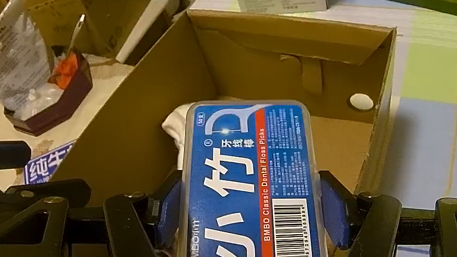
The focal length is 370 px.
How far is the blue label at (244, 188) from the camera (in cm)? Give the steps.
Physical size ~ 4.3 cm
Edges: (189, 188), (313, 188)
Apparent size = 313 - 189 = 124 px
Distance = focal length * physical size / apparent size = 370 * 4.3 / 124 = 12.8 cm
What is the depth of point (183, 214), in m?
0.12
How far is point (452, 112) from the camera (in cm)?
35.9
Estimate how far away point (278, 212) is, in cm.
11.7
